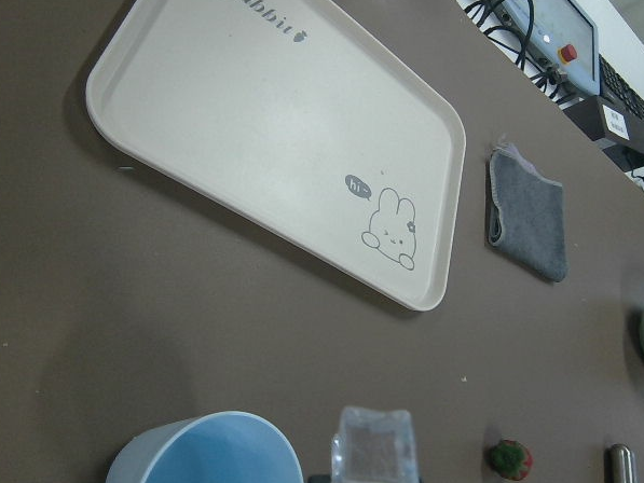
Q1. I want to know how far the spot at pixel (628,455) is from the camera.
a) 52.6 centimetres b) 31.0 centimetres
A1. a

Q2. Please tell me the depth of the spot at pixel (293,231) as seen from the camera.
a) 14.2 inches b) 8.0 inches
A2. a

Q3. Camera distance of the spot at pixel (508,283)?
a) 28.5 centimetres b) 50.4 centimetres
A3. b

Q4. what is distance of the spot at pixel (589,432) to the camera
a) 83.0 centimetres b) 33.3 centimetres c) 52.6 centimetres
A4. c

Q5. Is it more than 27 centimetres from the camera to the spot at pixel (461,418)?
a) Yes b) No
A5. a

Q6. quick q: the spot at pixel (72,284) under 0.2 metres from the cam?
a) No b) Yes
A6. a

